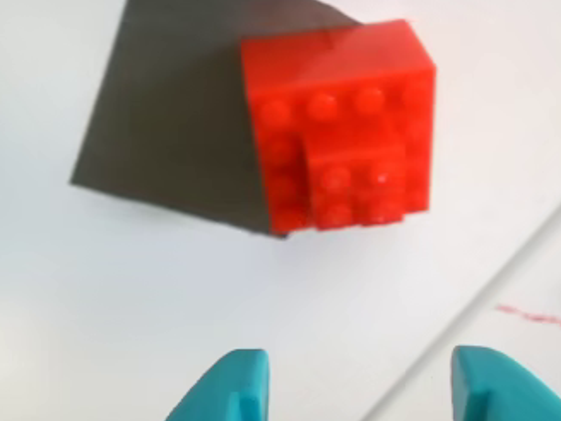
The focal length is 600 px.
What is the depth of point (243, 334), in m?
0.148
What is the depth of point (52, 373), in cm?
14.4
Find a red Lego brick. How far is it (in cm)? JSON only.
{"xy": [339, 98], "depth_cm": 9.2}
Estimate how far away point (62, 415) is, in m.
0.154
